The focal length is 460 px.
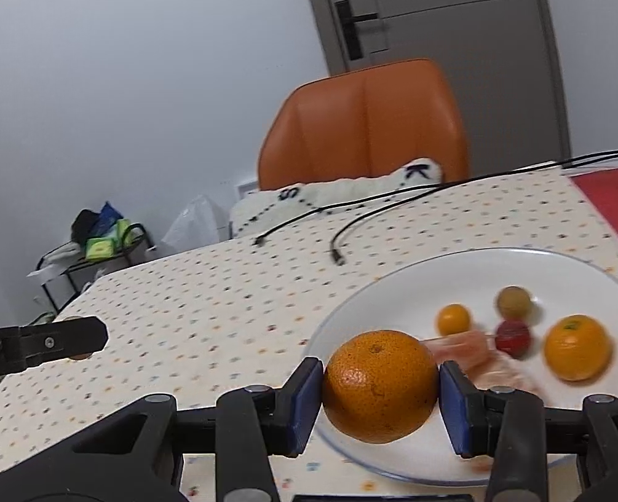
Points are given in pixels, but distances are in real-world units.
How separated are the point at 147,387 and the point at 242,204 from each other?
2.183 feet

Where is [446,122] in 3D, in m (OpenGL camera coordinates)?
(0.244, 0.235, -0.784)

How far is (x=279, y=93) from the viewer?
1742 mm

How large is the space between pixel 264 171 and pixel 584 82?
3.756 ft

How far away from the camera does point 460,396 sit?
0.10m

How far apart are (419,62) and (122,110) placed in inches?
57.93

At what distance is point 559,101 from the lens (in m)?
1.55

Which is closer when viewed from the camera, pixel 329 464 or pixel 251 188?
pixel 329 464

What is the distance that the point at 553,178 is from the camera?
499 millimetres

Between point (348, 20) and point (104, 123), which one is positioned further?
point (104, 123)

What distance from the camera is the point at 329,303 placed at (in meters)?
0.41

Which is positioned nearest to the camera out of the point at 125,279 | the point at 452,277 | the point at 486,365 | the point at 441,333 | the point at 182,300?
the point at 486,365

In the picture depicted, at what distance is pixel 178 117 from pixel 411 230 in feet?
5.23

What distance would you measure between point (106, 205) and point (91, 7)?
2.980 feet

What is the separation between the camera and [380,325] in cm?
32.1

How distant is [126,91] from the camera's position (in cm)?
181.5

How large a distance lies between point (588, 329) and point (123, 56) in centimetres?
202.0

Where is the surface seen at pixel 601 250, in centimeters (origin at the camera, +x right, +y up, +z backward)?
(24.6, 0.1, -33.4)

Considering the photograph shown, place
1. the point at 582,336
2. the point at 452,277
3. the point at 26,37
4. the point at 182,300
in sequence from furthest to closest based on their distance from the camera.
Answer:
1. the point at 26,37
2. the point at 182,300
3. the point at 452,277
4. the point at 582,336

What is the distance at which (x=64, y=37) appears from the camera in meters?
1.74

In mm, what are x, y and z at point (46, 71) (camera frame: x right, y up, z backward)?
(-1290, 841, -1819)

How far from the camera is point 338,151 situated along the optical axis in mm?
987

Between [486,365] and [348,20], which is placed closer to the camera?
[486,365]
